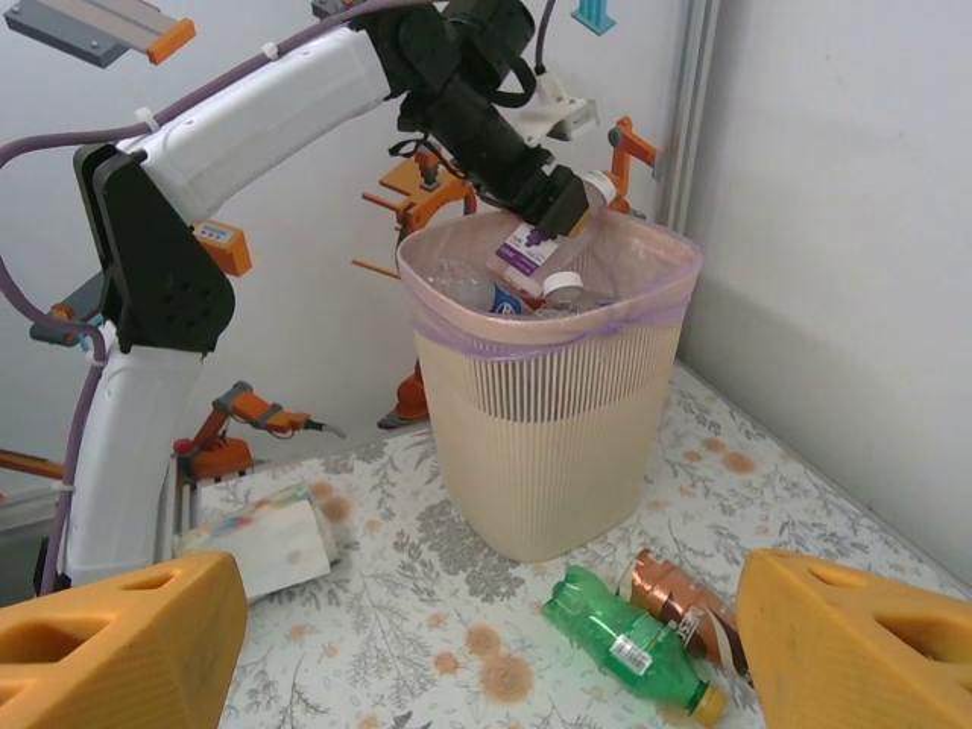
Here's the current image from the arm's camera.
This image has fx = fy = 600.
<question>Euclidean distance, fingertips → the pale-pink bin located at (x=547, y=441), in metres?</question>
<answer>0.439 m in a straight line.</answer>
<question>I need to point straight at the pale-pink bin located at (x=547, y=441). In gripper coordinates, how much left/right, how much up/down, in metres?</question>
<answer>Go 0.052 m right and 0.223 m down.</answer>
